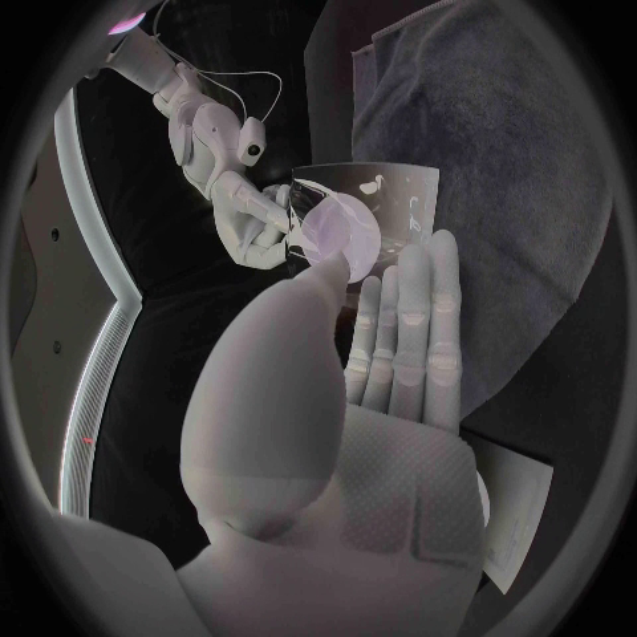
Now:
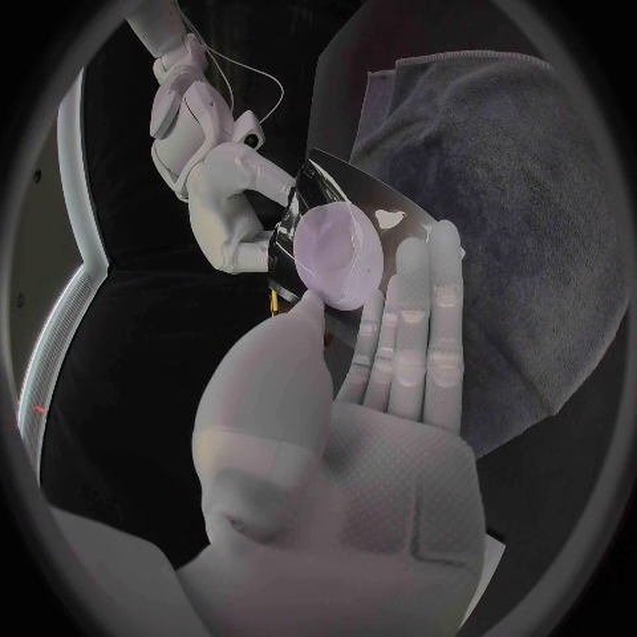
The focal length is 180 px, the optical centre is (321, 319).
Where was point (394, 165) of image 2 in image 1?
[391, 127]
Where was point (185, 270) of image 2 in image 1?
[215, 284]
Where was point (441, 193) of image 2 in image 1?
[434, 137]
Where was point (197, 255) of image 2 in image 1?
[224, 268]
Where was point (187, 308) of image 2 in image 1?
[223, 318]
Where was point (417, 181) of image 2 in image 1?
[412, 134]
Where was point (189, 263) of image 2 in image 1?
[217, 277]
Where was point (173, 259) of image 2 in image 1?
[202, 277]
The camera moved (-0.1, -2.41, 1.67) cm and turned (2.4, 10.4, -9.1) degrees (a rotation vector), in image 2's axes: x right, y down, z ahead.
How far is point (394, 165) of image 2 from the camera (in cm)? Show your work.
Match in image 1: (391, 127)
Lens distortion: too large to triangulate
Depth by eye ≈ 15.1 cm
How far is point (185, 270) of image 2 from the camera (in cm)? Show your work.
Match in image 1: (215, 284)
Lens distortion: too large to triangulate
Depth by eye ≈ 105.8 cm
